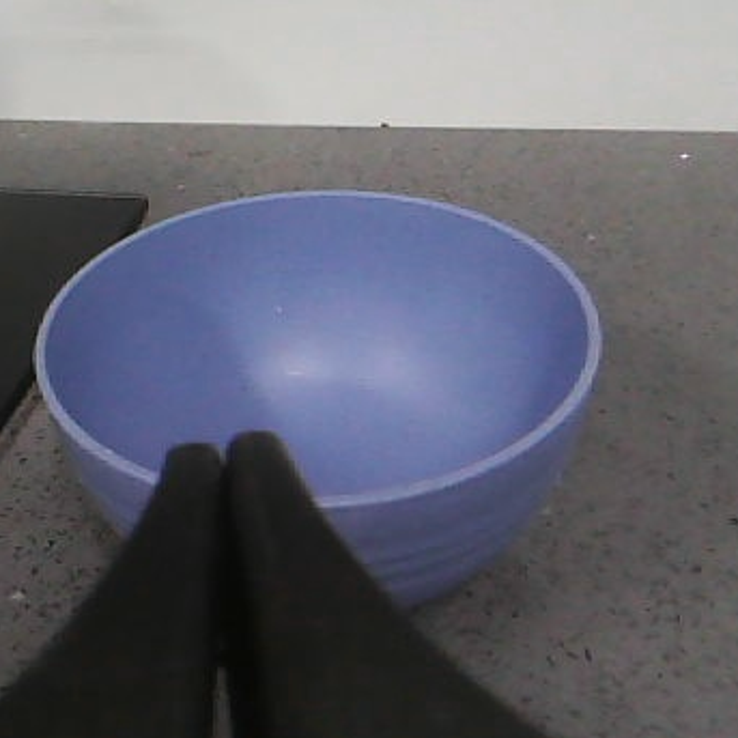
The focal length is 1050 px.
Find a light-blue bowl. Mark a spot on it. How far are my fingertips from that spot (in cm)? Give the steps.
Where the fingertips would meet: pixel (234, 517), depth ≈ 11.7 cm
Light-blue bowl: pixel (321, 362), depth ≈ 34.6 cm
Ahead = object depth - fingertip depth = 34.6 - 11.7 = 22.9 cm
Right of the fingertips ≈ 3.0 cm
Down from the fingertips ≈ 1.1 cm
Total distance = √(ahead² + right² + down²) = √(22.9² + 3.0² + 1.1²) = 23.1 cm
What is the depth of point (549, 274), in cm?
29.9
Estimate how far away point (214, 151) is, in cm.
56.2
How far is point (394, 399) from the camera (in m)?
0.339
